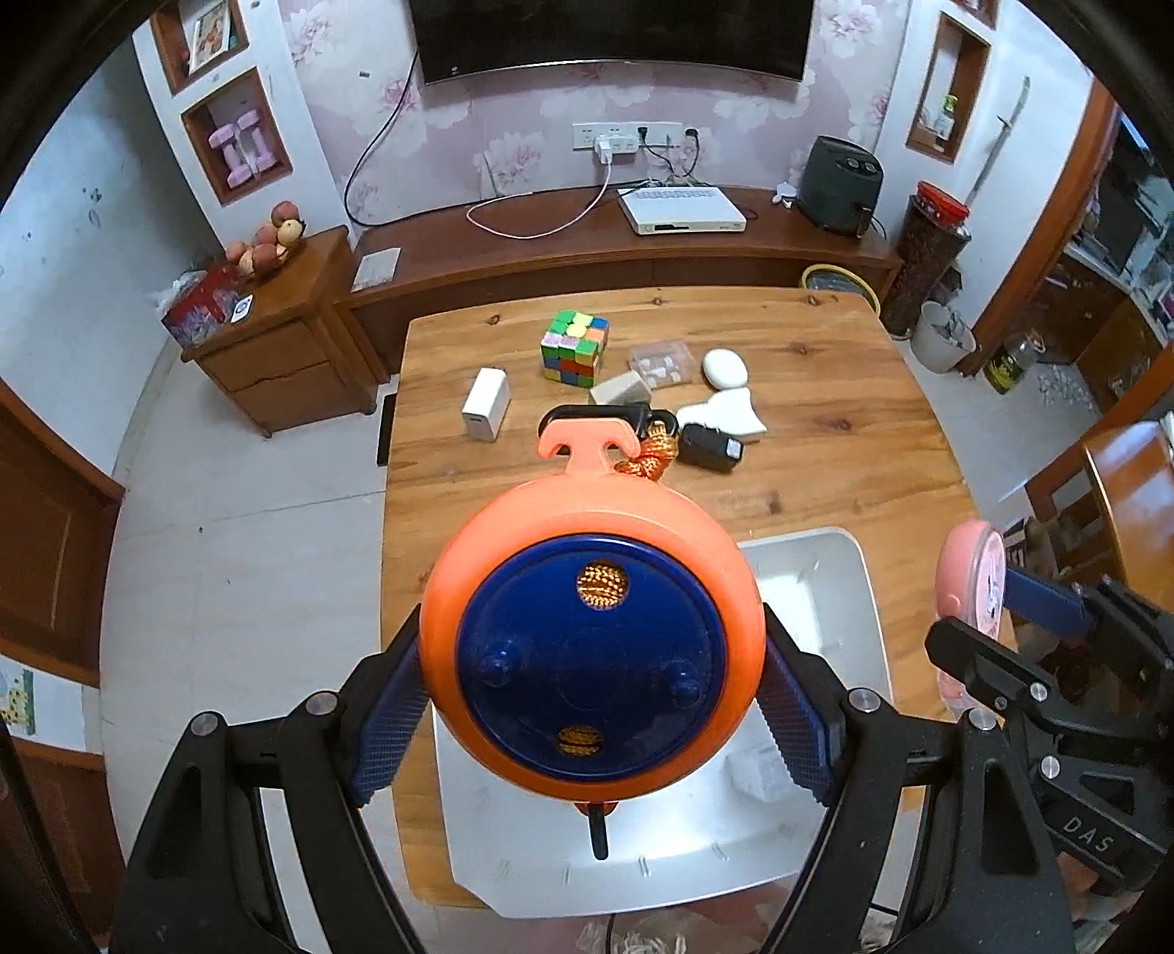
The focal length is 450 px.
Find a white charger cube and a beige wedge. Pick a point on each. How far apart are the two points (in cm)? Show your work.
White charger cube: pixel (485, 414), depth ≈ 39.6 cm
Beige wedge: pixel (621, 388), depth ≈ 41.0 cm
Difference in the image plane ≈ 12.6 cm
Depth difference = 41.0 − 39.6 = 1.4 cm
Distance = √(difference in the image plane² + depth difference²) = √(12.6² + 1.4²) = 12.7 cm
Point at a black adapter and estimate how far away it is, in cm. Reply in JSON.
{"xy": [709, 448], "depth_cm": 38.9}
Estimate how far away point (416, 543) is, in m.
0.388
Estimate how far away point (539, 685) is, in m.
0.082
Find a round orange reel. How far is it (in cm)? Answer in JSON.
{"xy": [593, 646], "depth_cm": 8.2}
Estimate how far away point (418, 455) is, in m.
0.429
